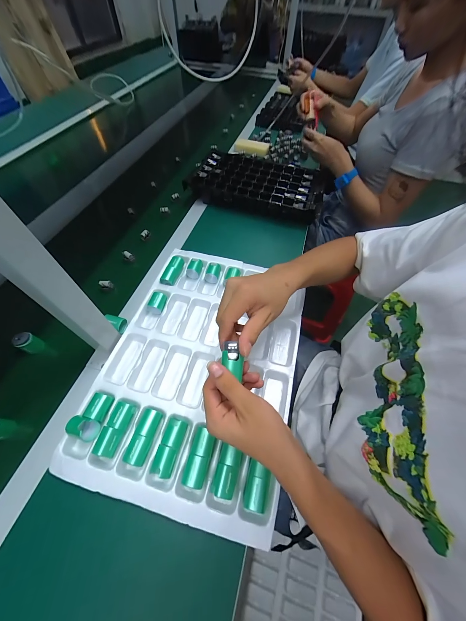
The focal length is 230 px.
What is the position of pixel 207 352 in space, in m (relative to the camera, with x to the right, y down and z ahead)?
(-0.047, 0.076, 0.413)

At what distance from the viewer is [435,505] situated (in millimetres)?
184

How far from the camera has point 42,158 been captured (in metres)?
1.46

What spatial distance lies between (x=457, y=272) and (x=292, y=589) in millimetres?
933

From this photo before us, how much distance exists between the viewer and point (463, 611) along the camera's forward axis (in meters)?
0.18

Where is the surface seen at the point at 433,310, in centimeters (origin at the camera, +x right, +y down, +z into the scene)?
(22.1, 0.0, 25.2)

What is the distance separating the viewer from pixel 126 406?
0.35 m

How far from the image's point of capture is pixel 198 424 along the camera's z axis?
0.34 metres

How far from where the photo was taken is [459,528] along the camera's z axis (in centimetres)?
17.2

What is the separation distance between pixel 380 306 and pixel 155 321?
0.39 metres

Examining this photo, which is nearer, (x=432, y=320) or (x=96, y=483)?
(x=432, y=320)

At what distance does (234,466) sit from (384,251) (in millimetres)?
396

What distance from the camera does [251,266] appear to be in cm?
52.6

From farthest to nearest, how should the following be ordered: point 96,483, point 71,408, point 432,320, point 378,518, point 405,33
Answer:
point 405,33, point 71,408, point 96,483, point 378,518, point 432,320

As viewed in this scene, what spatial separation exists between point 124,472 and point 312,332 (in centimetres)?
102.0

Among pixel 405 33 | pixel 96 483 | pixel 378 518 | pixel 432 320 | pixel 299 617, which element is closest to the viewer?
pixel 432 320

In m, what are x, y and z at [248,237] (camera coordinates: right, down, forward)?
(0.044, -0.214, 0.667)

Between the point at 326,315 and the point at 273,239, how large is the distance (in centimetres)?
60.2

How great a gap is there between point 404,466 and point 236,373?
17.8cm

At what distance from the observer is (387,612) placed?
0.22 m

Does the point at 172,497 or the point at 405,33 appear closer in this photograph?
the point at 172,497

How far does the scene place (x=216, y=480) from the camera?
12.07 inches
